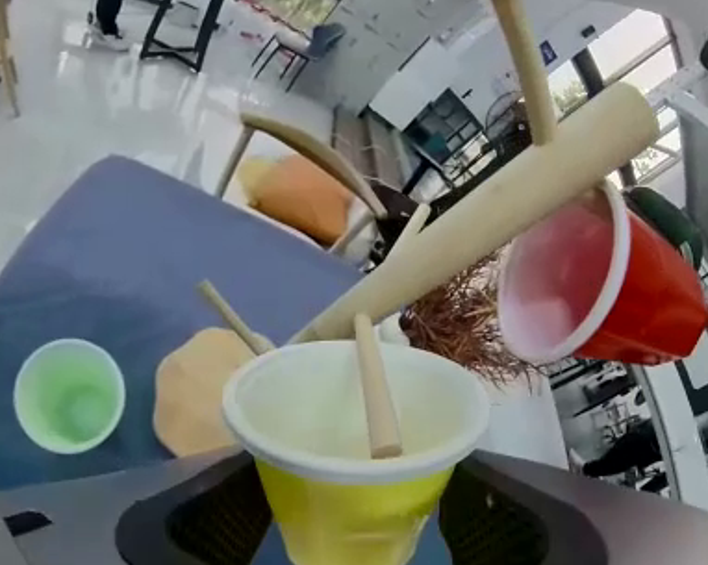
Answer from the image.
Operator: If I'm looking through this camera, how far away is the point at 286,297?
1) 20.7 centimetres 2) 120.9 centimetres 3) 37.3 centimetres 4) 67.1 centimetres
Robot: 3
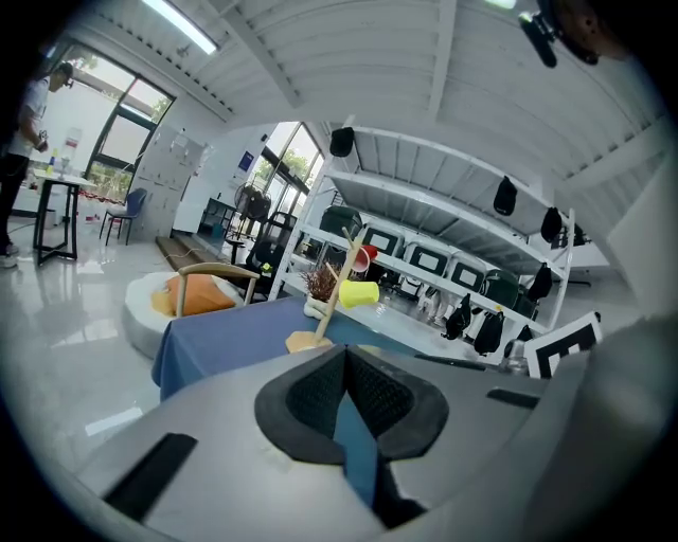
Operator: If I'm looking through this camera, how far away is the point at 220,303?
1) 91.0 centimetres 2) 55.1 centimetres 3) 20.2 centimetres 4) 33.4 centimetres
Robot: 1
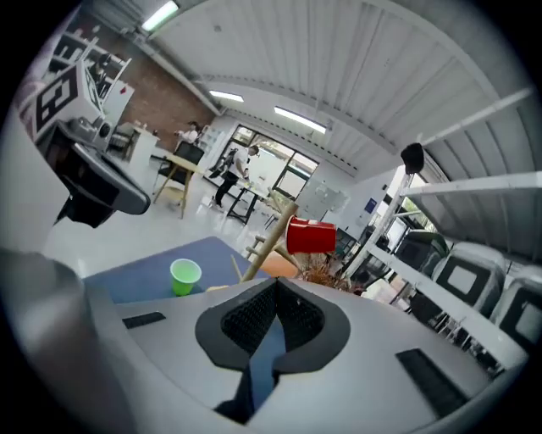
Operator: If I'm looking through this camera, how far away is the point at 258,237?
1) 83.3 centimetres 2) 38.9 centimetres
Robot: 1
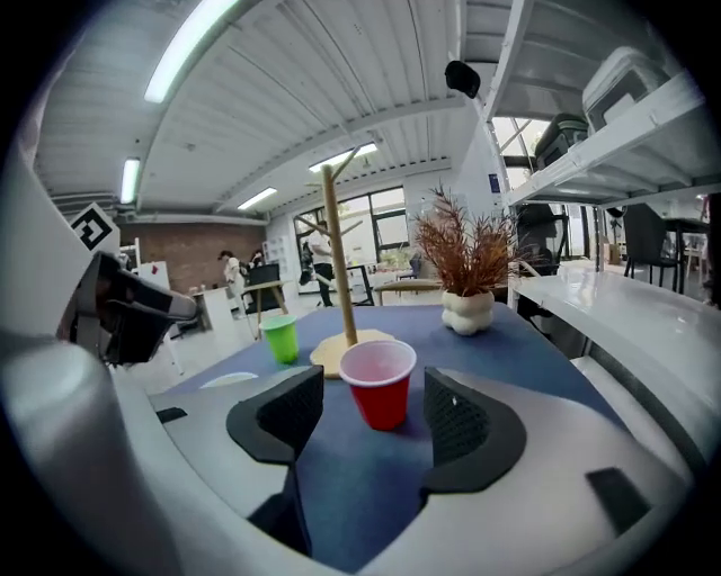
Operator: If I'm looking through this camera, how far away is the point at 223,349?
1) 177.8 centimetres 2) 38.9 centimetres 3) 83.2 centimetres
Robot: 1
